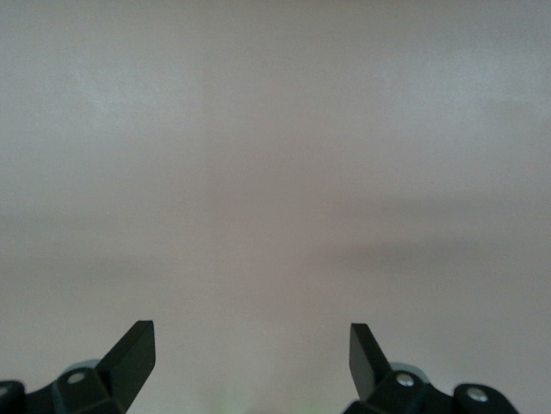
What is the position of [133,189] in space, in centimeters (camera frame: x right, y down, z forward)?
(-24.5, -3.2, 56.6)

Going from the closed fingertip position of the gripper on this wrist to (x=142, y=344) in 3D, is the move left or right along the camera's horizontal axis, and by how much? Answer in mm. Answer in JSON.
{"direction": "left", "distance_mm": 45}

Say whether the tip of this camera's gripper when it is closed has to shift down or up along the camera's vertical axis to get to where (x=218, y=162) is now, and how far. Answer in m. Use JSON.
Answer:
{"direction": "up", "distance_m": 0.136}

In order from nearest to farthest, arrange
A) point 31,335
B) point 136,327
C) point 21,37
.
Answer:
point 136,327, point 21,37, point 31,335

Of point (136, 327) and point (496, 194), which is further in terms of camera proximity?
point (496, 194)

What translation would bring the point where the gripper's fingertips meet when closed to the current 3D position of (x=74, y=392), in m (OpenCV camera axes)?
(-0.049, -0.005, -0.066)

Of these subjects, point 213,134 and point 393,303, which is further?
point 393,303

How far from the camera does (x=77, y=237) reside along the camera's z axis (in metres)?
0.582

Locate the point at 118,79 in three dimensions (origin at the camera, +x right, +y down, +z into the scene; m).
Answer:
(-0.254, -0.204, 0.526)

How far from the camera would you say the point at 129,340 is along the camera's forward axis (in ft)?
0.421

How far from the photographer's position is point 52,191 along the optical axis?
1.849 feet

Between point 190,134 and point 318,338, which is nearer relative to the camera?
point 190,134

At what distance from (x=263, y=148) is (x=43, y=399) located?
482 mm

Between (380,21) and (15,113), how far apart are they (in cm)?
60.1

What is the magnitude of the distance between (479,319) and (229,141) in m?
0.575

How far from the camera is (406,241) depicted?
59.6 cm

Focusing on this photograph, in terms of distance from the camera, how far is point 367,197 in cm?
57.7

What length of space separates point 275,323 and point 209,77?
0.447 m

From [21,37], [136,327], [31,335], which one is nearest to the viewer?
[136,327]

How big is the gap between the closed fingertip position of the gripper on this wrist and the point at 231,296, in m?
0.466

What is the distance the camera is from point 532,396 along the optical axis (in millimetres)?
669

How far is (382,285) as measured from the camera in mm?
614

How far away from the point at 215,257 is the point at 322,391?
0.348 metres

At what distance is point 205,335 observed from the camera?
0.629m

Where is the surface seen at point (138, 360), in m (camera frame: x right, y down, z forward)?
(-0.056, 0.061, 0.132)

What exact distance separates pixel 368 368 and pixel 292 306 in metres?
0.516

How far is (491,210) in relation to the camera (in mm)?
586
